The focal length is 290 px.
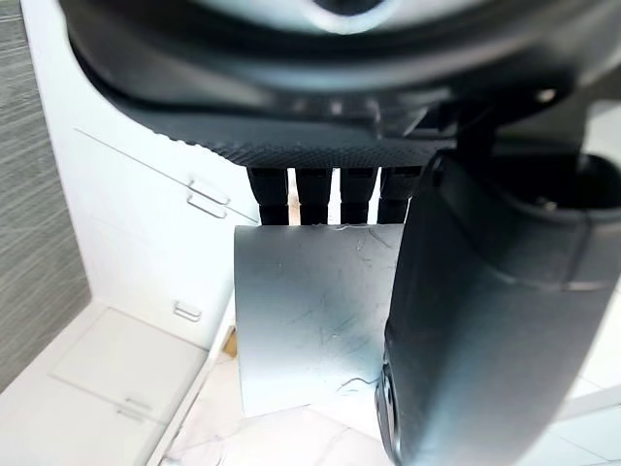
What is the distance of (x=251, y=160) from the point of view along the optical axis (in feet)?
0.246

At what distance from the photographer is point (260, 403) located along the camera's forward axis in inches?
3.46

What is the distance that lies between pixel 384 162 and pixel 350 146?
0.56 inches

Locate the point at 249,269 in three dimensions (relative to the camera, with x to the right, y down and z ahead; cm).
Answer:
(-2.3, 0.7, 9.3)

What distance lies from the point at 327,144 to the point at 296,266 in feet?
0.147

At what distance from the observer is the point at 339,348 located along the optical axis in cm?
9.0

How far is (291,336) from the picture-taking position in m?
0.089

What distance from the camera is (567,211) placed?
39 millimetres

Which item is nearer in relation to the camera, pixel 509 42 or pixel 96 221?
pixel 509 42

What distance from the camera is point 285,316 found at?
0.293 feet

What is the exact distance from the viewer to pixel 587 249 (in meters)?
0.040

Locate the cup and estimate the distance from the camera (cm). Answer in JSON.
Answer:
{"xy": [312, 331], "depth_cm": 9.0}

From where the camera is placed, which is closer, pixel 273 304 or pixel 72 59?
pixel 273 304

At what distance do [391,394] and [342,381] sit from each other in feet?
0.062

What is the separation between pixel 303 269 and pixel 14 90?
1259 mm

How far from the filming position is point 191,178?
3.155 ft

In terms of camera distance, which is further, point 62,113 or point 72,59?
point 62,113

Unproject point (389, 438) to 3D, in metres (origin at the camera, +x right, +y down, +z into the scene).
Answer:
(0.018, 0.051, 0.077)
